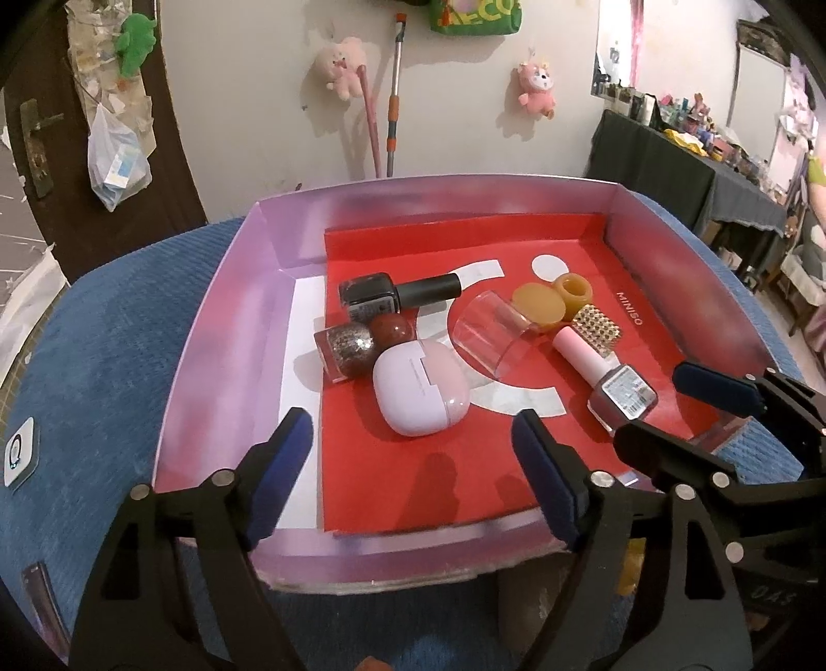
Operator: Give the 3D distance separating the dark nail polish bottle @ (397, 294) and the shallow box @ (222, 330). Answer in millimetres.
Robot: 105 millimetres
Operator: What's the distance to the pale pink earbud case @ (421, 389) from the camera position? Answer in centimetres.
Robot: 15.1 centimetres
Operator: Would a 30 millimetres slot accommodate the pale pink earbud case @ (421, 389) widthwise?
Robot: No
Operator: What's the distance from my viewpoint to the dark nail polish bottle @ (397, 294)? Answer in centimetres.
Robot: 19.4 centimetres
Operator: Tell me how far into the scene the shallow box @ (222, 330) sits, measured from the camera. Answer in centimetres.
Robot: 14.9 centimetres
